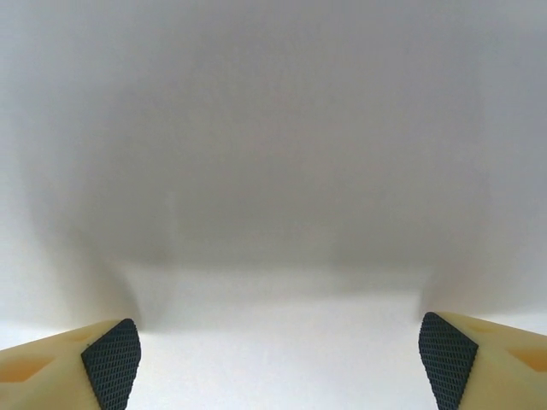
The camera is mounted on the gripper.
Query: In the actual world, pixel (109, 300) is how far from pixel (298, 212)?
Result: Approx. 6.1 cm.
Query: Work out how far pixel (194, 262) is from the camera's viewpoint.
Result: Approx. 9.2 cm.
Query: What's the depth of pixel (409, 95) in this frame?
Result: Approx. 7.5 cm.
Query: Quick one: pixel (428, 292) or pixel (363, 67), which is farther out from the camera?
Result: Pixel (428, 292).
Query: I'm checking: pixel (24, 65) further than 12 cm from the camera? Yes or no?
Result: No.
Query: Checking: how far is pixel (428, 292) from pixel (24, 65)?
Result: Approx. 11.6 cm.
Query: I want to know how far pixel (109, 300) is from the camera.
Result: Approx. 9.7 cm.
